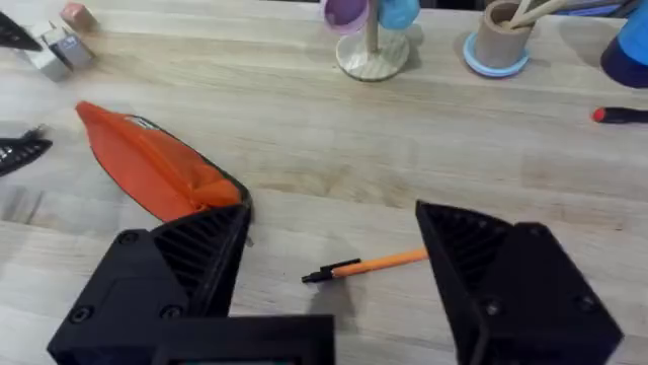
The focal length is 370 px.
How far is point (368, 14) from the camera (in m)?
0.434
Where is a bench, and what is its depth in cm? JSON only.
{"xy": [303, 142], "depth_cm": 46.4}
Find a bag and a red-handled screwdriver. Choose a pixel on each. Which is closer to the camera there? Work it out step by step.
Bag: at (157, 165), depth: about 36.8 cm
Red-handled screwdriver: at (619, 115), depth: about 42.2 cm
Comparison: 36.8 < 42.2
Closer to the camera: bag
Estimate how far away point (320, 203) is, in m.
0.428
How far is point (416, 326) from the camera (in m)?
0.362
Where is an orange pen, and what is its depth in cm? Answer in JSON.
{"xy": [367, 266], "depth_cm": 38.3}
